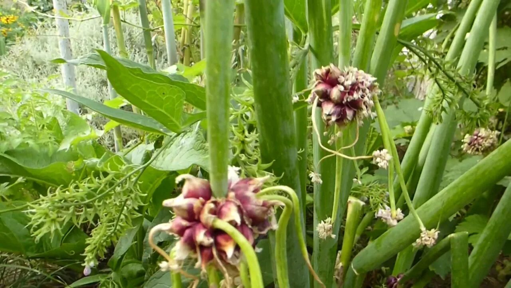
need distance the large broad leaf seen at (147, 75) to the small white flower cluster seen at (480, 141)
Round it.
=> 34 cm
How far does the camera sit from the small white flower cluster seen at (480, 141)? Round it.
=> 51 cm
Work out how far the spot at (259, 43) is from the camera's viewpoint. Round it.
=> 30 cm
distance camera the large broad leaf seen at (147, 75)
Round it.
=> 32 cm
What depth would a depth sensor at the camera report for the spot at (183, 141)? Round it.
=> 39 cm
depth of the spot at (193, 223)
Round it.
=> 23 cm
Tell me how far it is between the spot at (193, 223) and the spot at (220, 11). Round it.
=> 9 cm
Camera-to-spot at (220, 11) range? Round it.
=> 21 cm
